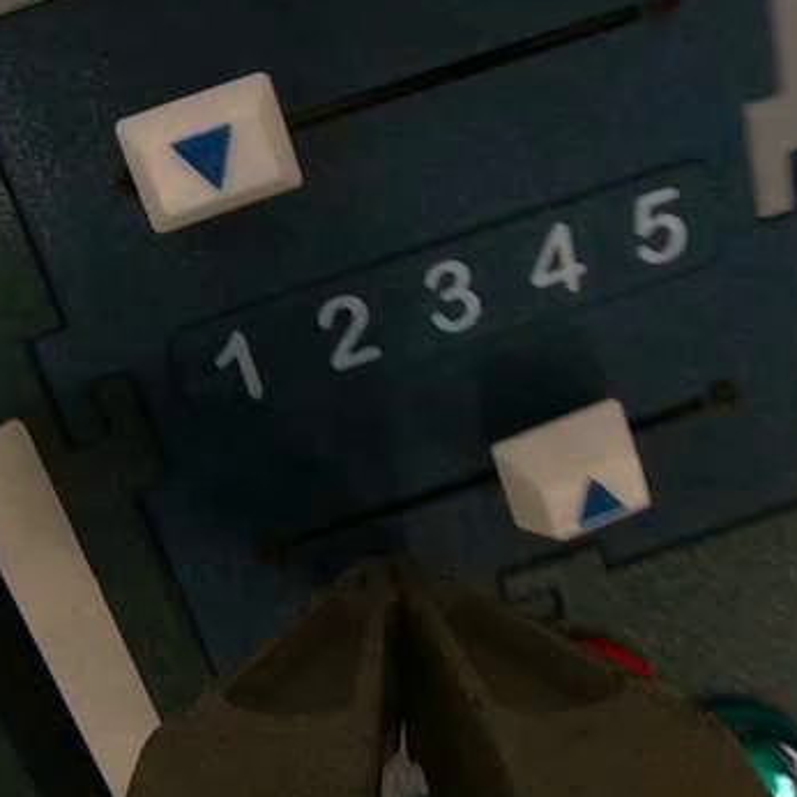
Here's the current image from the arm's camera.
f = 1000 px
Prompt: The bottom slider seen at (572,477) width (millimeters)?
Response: It measures about 19 millimeters.

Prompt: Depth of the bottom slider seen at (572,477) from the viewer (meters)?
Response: I'd say 0.130 meters.

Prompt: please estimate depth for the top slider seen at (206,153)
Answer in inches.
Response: 4.2 inches, roughly.

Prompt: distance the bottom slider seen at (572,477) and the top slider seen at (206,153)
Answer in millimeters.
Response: My estimate is 62 millimeters.

